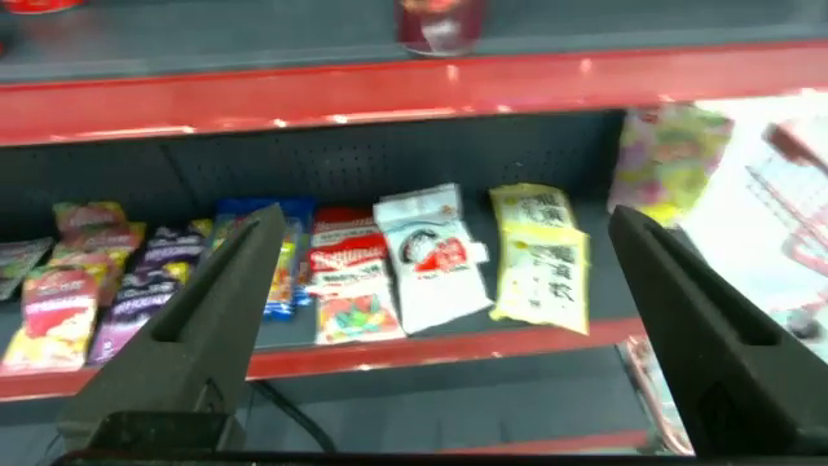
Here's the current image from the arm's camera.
Were this image turned on its side counterclockwise, would the yellow packet seen at (545,256) be shown below or above the red strip?
(A) below (B) above

B

First claim: the red strip is nearer the camera than the yellow packet seen at (545,256). Second claim: the yellow packet seen at (545,256) is nearer the camera than the red strip. Which is false, the second claim or the first claim?
(A) the second claim (B) the first claim

A

Suppose the photo is turned upside down. Does the red strip end up nearer the bottom than the yellow packet seen at (545,256)?
(A) yes (B) no

A

Reading the objects left to right like words in a sentence, does the yellow packet seen at (545,256) come before or after the red strip?
(A) after (B) before

A

Would the yellow packet seen at (545,256) have a bigger row number than the red strip in an image array where row 0 is the top?
(A) yes (B) no

A

If someone said the yellow packet seen at (545,256) is nearer the camera than the red strip, would they be right or wrong?
(A) wrong (B) right

A

